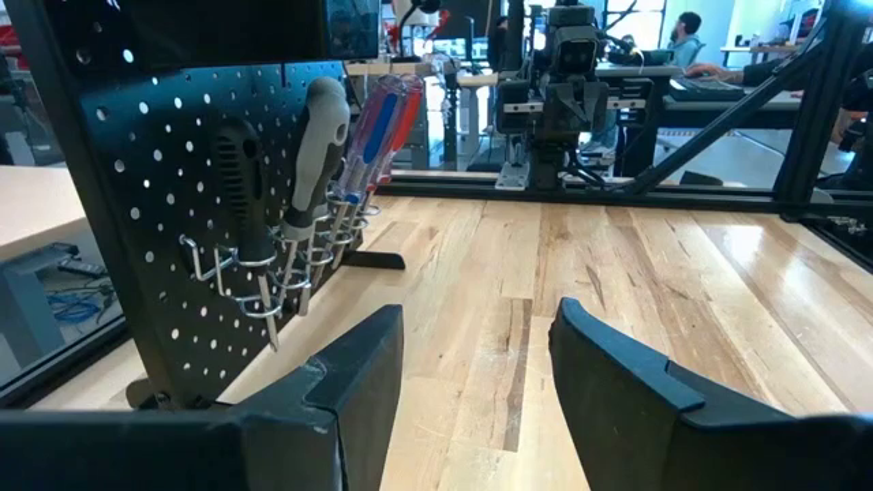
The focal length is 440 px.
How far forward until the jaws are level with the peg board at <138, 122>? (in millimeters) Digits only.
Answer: 132
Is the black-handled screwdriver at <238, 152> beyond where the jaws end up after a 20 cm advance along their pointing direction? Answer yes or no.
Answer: No
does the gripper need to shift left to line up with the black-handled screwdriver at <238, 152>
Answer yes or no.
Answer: Yes
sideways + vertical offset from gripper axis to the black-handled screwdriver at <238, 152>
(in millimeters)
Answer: left: 118, up: 24
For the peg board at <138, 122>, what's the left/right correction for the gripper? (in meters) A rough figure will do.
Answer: left: 0.16
